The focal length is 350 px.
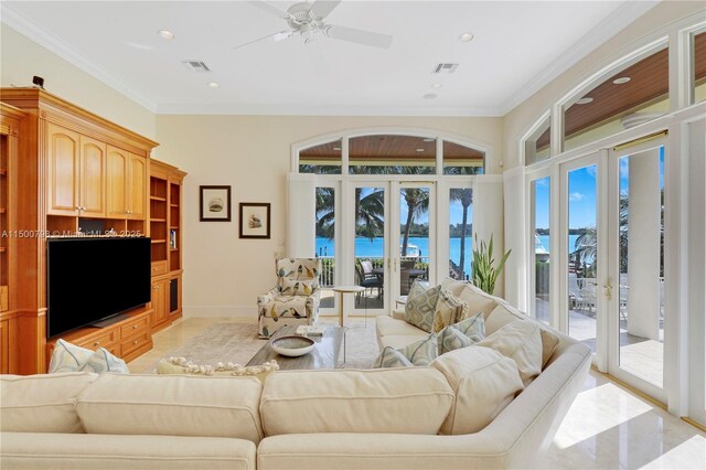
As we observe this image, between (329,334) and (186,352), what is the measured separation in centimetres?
189

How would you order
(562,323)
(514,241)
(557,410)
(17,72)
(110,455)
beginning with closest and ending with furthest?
(110,455)
(557,410)
(17,72)
(562,323)
(514,241)

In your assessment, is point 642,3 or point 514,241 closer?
point 642,3

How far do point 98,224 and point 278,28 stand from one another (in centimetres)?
289

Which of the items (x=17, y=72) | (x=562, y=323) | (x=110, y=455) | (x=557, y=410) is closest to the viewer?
(x=110, y=455)

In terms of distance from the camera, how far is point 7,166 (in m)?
2.74

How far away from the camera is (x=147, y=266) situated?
412 cm

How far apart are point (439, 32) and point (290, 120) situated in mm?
2899

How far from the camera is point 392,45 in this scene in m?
3.75

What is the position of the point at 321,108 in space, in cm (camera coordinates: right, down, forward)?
(-50, -202, 562)

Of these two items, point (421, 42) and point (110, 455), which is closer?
point (110, 455)

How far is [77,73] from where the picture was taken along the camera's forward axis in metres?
4.06

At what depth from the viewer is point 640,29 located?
3049 millimetres

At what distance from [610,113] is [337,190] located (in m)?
3.67

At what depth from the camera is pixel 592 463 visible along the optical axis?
2.09 m

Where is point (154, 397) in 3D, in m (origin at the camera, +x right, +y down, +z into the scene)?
(-0.61, 0.50, 1.09)

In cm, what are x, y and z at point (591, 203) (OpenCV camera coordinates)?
(251, -33, 370)

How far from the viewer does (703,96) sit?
2.56m

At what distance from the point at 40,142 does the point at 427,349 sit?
328 centimetres

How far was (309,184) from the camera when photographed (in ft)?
18.2

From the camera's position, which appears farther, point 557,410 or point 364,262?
point 364,262

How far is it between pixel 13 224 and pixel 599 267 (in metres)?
5.18

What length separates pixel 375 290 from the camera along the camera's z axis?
5805 mm
